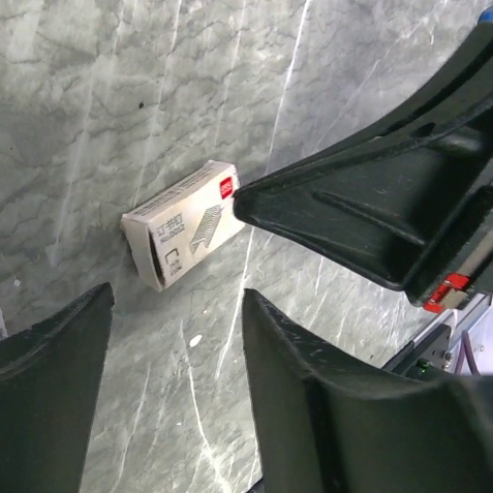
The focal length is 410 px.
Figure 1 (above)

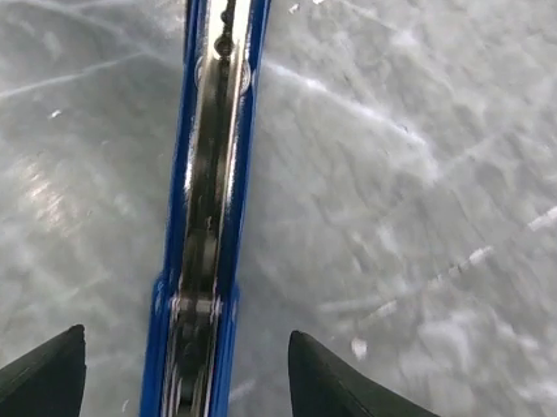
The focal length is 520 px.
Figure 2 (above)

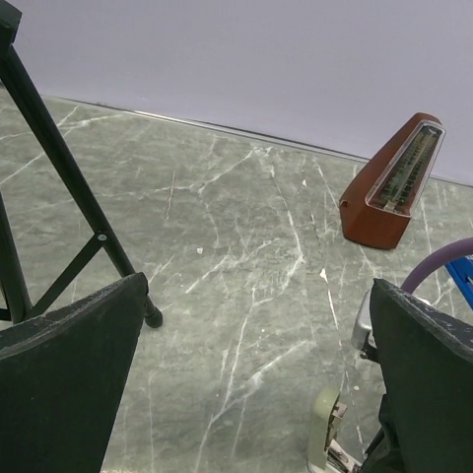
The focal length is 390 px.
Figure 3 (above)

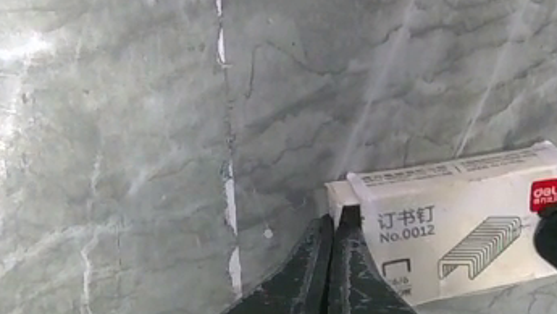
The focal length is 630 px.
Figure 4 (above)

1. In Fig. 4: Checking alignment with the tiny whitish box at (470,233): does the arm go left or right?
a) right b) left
a
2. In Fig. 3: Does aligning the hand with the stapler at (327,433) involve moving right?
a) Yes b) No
a
